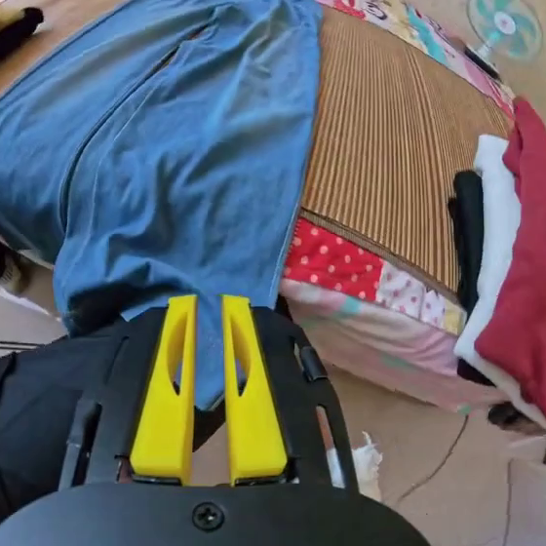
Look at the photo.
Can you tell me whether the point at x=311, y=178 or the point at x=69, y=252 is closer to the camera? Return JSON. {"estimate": "point at x=69, y=252"}
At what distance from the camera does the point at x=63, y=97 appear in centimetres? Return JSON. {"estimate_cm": 25.6}
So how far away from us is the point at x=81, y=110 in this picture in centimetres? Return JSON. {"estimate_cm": 25.9}
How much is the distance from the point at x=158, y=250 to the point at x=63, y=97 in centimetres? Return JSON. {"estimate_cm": 26.8}
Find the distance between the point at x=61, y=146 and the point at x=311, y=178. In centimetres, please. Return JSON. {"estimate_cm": 29.6}
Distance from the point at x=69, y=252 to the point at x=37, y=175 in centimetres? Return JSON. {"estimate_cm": 10.9}
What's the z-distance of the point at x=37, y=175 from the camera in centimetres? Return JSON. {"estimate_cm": 23.3}
